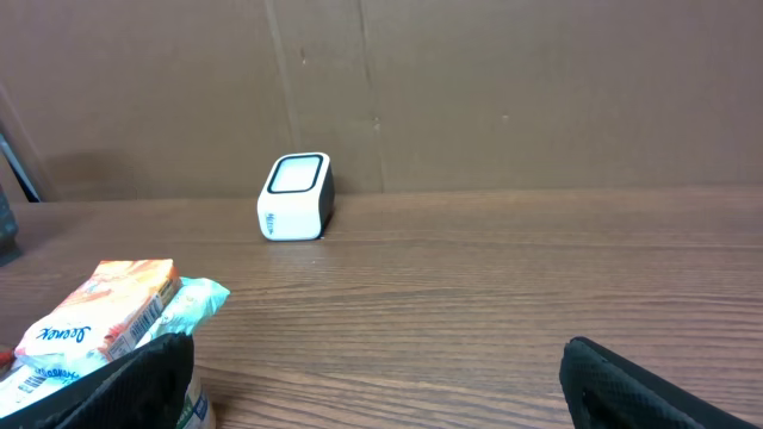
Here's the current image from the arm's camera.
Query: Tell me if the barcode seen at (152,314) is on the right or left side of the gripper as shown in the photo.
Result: left
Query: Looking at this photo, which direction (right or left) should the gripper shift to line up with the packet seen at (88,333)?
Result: left
